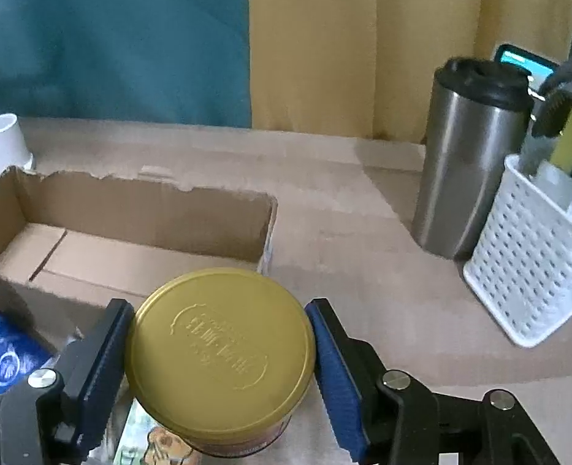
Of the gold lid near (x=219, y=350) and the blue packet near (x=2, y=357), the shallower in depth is the gold lid.
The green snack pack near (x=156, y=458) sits 16.5 cm from the camera.
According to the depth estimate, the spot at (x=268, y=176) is 41.5 cm from the camera.
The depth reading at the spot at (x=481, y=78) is 23.1 cm.
